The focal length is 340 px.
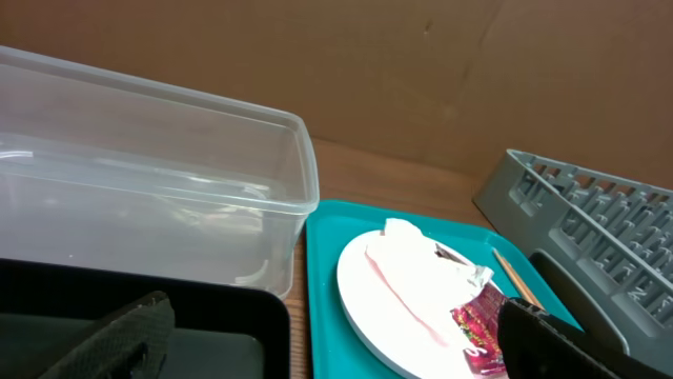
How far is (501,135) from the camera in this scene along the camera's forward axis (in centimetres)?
66.6

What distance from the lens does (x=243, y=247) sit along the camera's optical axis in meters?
0.250

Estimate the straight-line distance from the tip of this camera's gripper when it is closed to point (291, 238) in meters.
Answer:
0.165

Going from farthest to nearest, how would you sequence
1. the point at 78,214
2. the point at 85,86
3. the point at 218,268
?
1. the point at 85,86
2. the point at 218,268
3. the point at 78,214

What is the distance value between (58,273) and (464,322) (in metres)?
0.322

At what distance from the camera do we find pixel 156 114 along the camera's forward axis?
1.175 feet

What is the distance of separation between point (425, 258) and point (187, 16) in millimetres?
481

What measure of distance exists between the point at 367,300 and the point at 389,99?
1.284 feet

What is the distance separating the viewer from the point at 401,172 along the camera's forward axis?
615 millimetres

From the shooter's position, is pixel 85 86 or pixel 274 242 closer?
pixel 274 242

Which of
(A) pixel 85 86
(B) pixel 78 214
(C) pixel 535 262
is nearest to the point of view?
(B) pixel 78 214

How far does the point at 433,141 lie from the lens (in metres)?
0.658

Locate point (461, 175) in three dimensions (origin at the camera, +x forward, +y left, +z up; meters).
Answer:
(0.691, -0.249, 0.031)

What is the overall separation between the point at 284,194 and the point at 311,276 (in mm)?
103

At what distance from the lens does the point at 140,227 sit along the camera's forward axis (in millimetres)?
225

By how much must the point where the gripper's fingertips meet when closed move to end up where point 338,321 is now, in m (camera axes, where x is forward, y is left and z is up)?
(0.204, -0.001, -0.081)

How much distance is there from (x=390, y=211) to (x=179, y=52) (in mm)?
409

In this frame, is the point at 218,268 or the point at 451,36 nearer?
the point at 218,268

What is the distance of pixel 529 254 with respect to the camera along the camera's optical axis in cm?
47.3

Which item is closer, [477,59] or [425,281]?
[425,281]

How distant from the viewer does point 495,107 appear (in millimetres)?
632

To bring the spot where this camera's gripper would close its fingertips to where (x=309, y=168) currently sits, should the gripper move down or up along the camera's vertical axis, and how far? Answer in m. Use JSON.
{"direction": "up", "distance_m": 0.052}

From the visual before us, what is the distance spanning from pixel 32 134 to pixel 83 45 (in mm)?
247

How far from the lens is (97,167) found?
36.3cm

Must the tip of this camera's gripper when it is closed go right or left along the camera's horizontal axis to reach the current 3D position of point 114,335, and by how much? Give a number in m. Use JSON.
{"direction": "left", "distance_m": 0.046}

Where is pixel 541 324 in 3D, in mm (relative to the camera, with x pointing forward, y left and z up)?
(77, -46, -30)

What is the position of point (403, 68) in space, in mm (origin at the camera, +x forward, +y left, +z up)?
(575, -110, 205)
